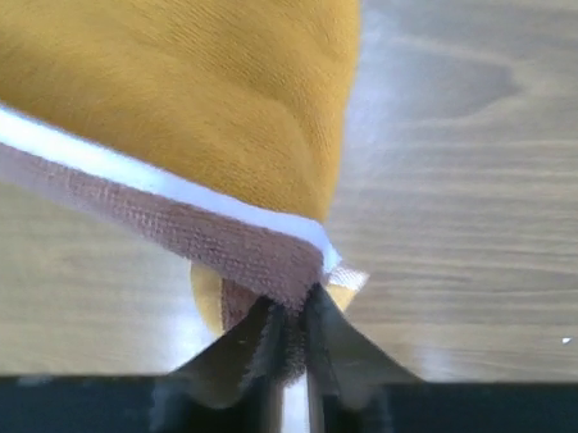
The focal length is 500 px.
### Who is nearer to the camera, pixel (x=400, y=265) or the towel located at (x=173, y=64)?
the towel located at (x=173, y=64)

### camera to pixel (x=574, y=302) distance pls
30 centimeters

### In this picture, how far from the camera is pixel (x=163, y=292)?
27 centimeters

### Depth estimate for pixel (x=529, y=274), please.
28 centimeters

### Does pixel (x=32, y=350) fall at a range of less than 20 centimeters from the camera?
no

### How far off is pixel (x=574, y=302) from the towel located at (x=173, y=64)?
26 centimeters

